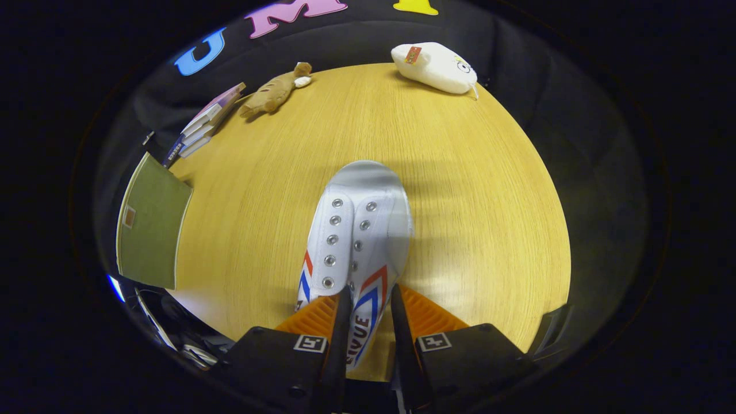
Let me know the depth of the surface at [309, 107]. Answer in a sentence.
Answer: I'd estimate 31.3 cm.
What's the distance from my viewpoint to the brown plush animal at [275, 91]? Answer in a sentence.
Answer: It's 30.7 cm away.
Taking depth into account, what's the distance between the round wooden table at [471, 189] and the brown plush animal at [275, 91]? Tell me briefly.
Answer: ~47.0 cm
